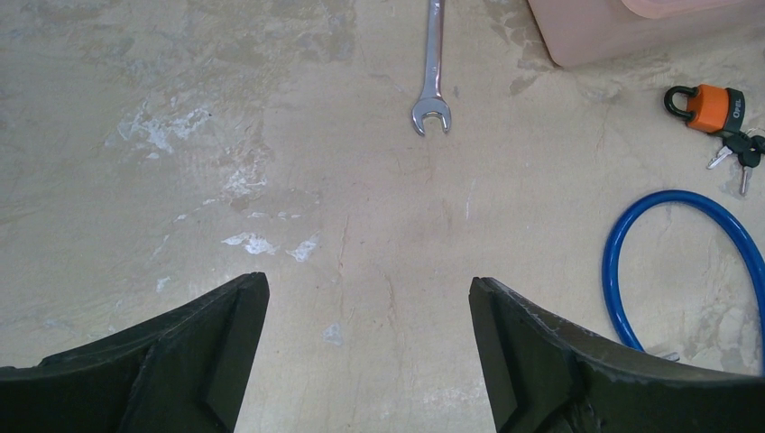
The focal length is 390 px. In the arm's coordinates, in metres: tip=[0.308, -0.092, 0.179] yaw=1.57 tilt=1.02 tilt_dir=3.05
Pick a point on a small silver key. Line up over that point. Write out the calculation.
Small silver key: pixel (726, 152)
Going straight down, the gripper lands at: (347, 286)
Offset right in the picture ≈ 0.378 m
Offset up in the picture ≈ 0.133 m
Picture right, in the arm's axes = (cos(yaw), sin(yaw)) = (cos(1.57), sin(1.57)) = (0.001, 1.000)
Picture up, in the arm's axes = (-sin(yaw), cos(yaw)) = (-1.000, 0.001)
Move = offset right · picture right + offset up · picture up = 0.378 · (0.001, 1.000) + 0.133 · (-1.000, 0.001) = (-0.133, 0.378) m
Goal = tip + move = (0.308, -0.092) + (-0.133, 0.378) = (0.175, 0.286) m
Length of the move = √((-0.133)² + 0.378²) = 0.401 m
Lined up already (within 0.02 m)? 0.401 ≥ 0.02, so no
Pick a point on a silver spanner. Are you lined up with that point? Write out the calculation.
Silver spanner: pixel (431, 107)
Going straight down, the gripper lands at: (347, 286)
Offset right in the picture ≈ 0.069 m
Offset up in the picture ≈ 0.153 m
Picture right, in the arm's axes = (cos(yaw), sin(yaw)) = (cos(1.57), sin(1.57)) = (0.001, 1.000)
Picture up, in the arm's axes = (-sin(yaw), cos(yaw)) = (-1.000, 0.001)
Move = offset right · picture right + offset up · picture up = 0.069 · (0.001, 1.000) + 0.153 · (-1.000, 0.001) = (-0.153, 0.069) m
Goal = tip + move = (0.308, -0.092) + (-0.153, 0.069) = (0.155, -0.023) m
Length of the move = √((-0.153)² + 0.069²) = 0.168 m
Lined up (within 0.02 m)? 0.168 ≥ 0.02, so no
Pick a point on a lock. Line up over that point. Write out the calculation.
Lock: pixel (713, 113)
Going straight down, the gripper lands at: (347, 286)
Offset right in the picture ≈ 0.345 m
Offset up in the picture ≈ 0.164 m
Picture right, in the arm's axes = (cos(yaw), sin(yaw)) = (cos(1.57), sin(1.57)) = (0.001, 1.000)
Picture up, in the arm's axes = (-sin(yaw), cos(yaw)) = (-1.000, 0.001)
Move = offset right · picture right + offset up · picture up = 0.345 · (0.001, 1.000) + 0.164 · (-1.000, 0.001) = (-0.164, 0.345) m
Goal = tip + move = (0.308, -0.092) + (-0.164, 0.345) = (0.144, 0.253) m
Length of the move = √((-0.164)² + 0.345²) = 0.382 m
Lined up already (within 0.02 m)? 0.382 ≥ 0.02, so no
